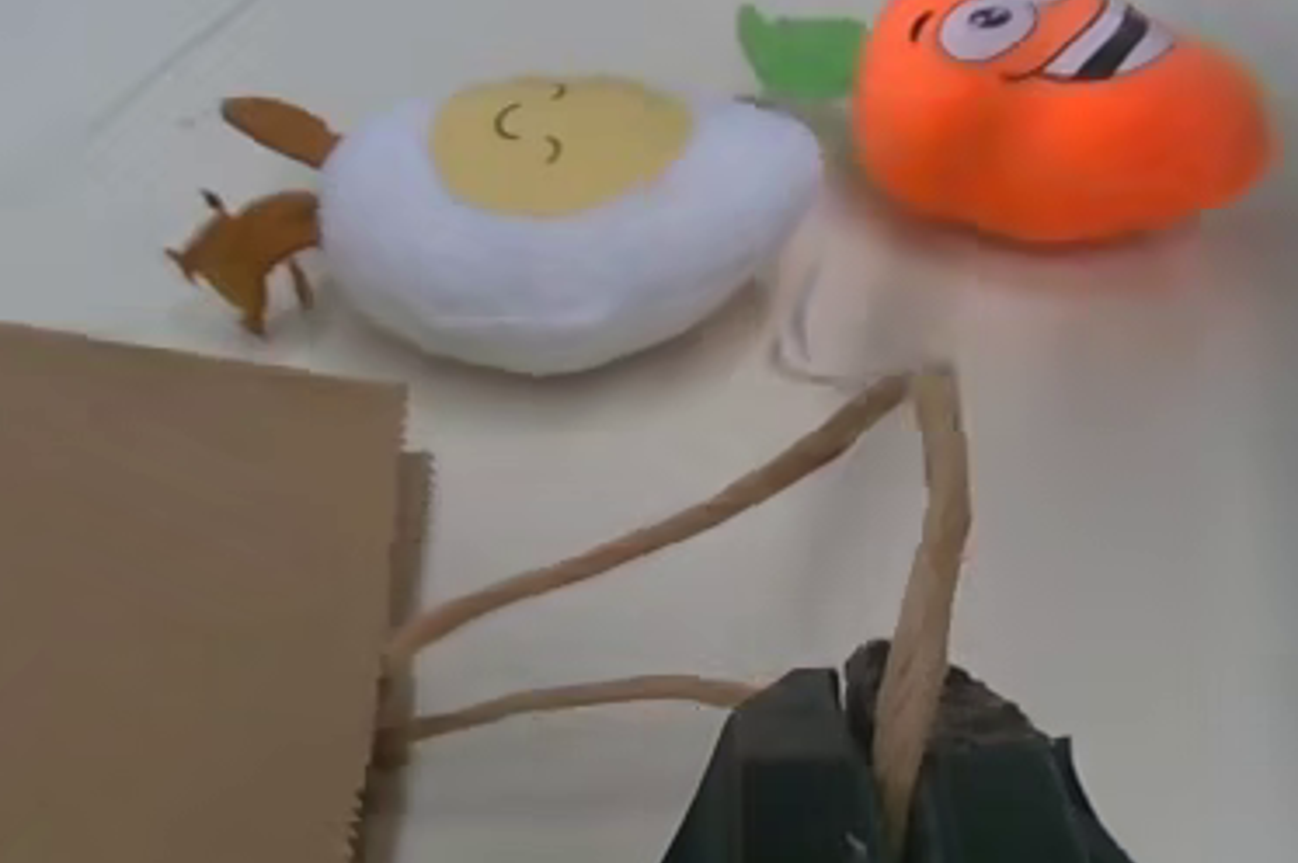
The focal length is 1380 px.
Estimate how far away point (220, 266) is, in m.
0.256
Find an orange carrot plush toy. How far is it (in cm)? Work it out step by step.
Position in the image: (1056, 92)
Endpoints: (857, 67), (1267, 165)
Apparent size = √((1267 − 857)² + (165 − 67)²) = 422 px
Real size ≈ 8.8 cm
Depth = focal length × real size / apparent size = 1380 × 8.8 / 422 = 28.8 cm
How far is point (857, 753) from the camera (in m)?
0.076
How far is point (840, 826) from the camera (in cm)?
7.0
